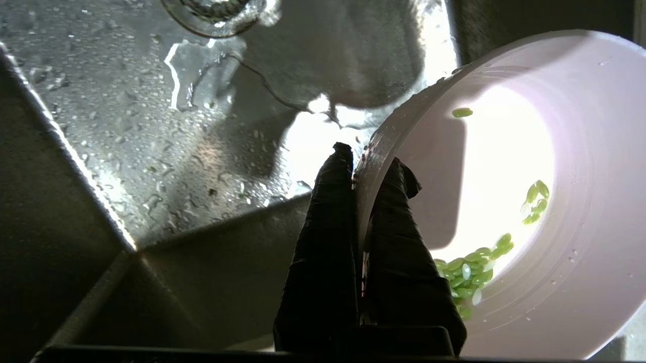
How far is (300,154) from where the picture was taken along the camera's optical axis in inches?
16.05

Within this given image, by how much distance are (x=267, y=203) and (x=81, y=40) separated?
0.887 ft

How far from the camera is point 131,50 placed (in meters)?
0.353

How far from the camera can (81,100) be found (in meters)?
0.368

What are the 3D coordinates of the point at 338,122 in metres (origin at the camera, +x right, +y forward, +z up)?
(0.017, 0.393, 0.075)

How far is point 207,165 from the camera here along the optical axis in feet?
1.352

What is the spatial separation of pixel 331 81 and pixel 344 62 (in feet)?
0.082

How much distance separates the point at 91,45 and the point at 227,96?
14.8 cm

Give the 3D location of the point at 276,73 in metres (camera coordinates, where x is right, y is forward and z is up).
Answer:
(-0.054, 0.374, 0.127)

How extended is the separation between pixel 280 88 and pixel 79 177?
0.268 m

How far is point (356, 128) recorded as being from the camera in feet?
1.300

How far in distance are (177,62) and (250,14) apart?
0.318 ft

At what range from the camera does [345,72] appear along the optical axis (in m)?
0.374

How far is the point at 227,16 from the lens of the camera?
13.71 inches

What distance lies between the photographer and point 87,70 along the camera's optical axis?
35.7 cm

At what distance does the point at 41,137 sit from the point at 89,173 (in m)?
0.059

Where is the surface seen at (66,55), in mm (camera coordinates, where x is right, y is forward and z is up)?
(-277, 348, 139)

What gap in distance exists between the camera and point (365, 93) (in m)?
0.381
